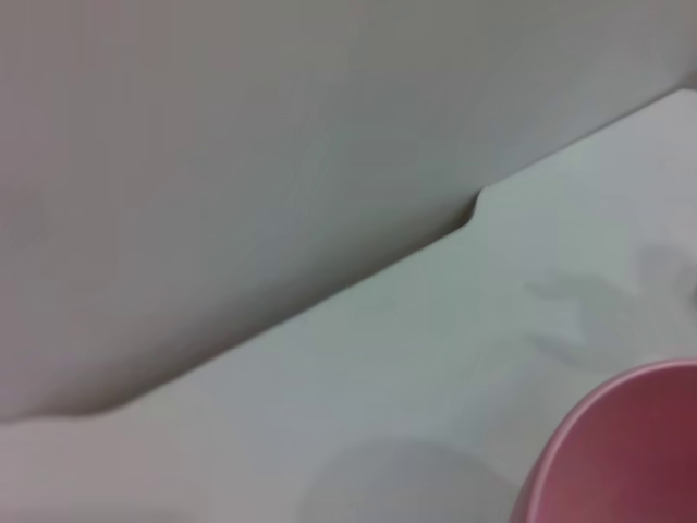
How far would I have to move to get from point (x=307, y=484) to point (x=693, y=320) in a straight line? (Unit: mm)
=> ~327 millimetres
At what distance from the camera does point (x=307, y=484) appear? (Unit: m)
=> ~0.367 metres
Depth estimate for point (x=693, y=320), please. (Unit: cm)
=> ~50.8 centimetres
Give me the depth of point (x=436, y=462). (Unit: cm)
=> ~38.9 centimetres
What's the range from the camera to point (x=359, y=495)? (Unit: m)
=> ~0.368 metres
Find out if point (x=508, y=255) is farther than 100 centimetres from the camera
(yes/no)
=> no
